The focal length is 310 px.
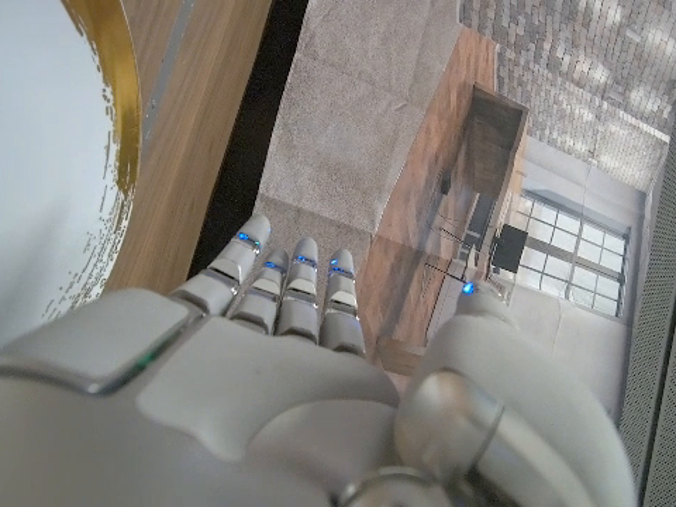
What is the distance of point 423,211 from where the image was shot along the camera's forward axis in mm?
535

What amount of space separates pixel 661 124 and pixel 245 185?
0.866m

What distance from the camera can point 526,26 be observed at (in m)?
0.580

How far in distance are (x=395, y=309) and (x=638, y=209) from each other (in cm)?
57.0

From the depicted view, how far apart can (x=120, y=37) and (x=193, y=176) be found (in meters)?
0.234

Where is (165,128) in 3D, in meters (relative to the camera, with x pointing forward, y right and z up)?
(0.302, -0.159, 0.106)

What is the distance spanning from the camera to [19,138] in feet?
0.527

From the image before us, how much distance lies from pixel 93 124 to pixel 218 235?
0.317m

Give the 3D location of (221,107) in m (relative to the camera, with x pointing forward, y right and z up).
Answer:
(0.444, -0.158, 0.184)

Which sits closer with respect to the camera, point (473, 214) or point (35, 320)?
point (35, 320)

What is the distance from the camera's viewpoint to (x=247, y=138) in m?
0.521

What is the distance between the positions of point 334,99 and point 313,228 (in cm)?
19.8

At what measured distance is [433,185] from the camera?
0.540 m

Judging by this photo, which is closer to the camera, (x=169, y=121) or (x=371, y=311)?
(x=169, y=121)

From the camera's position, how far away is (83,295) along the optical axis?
231 mm

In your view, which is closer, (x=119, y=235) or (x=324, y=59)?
(x=119, y=235)

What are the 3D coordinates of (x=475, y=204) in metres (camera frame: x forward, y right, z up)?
(0.553, 0.251, 0.081)

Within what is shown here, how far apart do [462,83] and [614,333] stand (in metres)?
0.554

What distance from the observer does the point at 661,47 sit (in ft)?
2.091

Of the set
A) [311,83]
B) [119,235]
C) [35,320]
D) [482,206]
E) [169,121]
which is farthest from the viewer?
[482,206]

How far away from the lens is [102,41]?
18.0cm

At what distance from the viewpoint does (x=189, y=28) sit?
294mm

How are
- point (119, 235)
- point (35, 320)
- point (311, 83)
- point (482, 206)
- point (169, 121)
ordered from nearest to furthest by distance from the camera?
point (35, 320)
point (119, 235)
point (169, 121)
point (311, 83)
point (482, 206)
